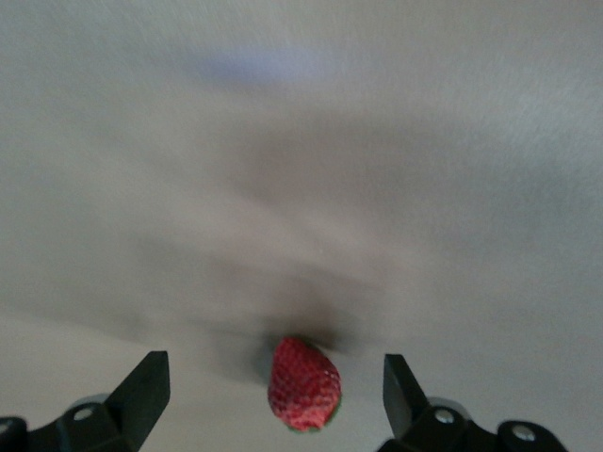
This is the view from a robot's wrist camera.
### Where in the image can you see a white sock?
Not in view.

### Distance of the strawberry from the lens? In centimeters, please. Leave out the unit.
14.5

